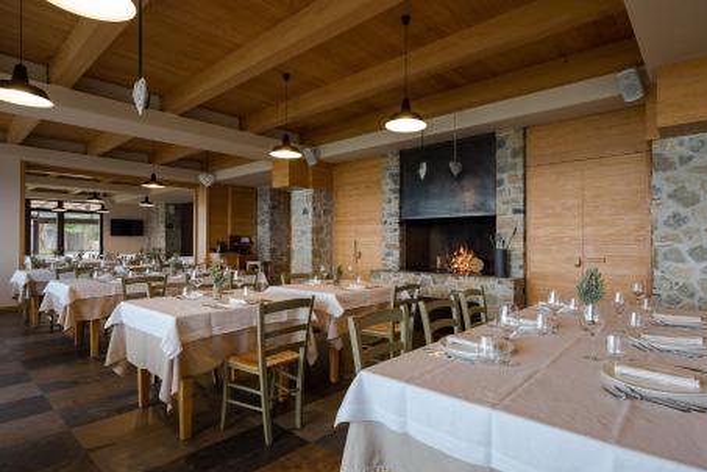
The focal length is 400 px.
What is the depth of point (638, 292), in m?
2.79
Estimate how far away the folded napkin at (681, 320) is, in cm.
253.4
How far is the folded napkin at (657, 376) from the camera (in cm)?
144.3
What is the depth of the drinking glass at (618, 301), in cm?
270.9
